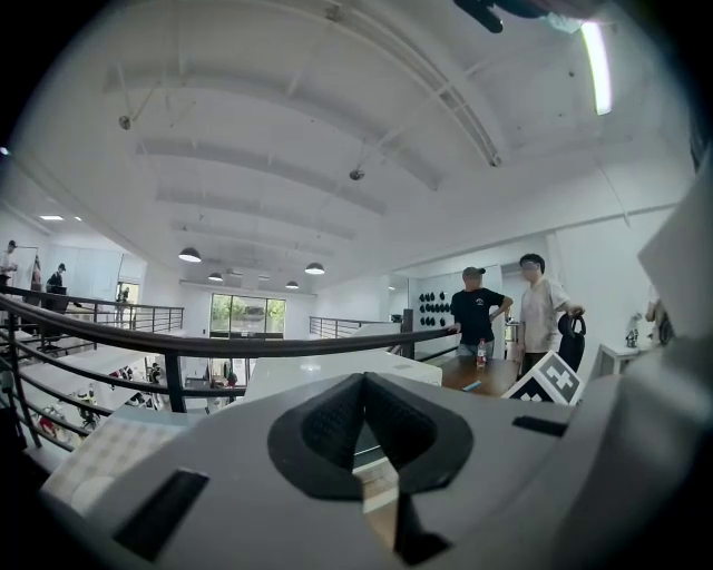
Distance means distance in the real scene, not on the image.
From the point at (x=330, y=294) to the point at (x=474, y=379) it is 536 centimeters.
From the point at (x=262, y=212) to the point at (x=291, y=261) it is 244 centimeters.
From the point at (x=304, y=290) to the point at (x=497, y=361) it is 618 centimeters.
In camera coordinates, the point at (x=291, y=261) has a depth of 580 centimeters.
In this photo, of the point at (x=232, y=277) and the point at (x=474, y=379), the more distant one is the point at (x=232, y=277).
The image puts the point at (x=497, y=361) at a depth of 115 centimeters.
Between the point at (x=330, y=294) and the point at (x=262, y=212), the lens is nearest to the point at (x=262, y=212).
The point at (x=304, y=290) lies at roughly 633 centimeters from the camera.
